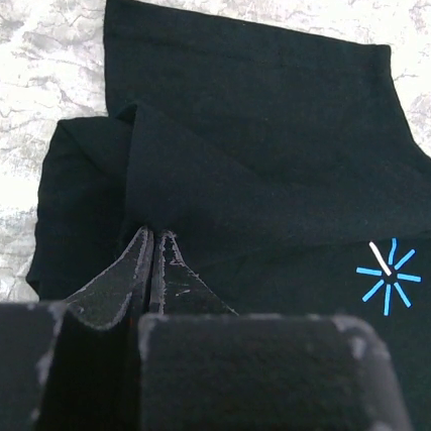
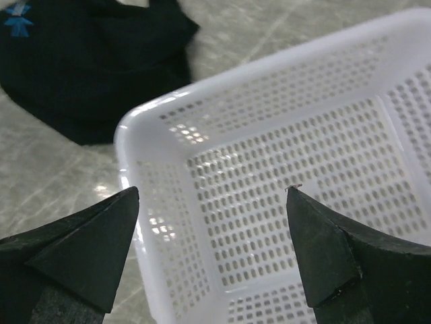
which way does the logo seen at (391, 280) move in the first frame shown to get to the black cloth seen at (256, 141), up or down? Up.
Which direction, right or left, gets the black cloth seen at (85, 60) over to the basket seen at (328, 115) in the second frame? Right.
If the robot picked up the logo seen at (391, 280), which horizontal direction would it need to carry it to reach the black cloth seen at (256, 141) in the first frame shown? Left.
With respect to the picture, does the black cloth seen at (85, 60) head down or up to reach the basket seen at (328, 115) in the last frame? Down.
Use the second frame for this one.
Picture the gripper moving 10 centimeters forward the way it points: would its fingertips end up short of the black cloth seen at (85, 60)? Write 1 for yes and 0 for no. 1
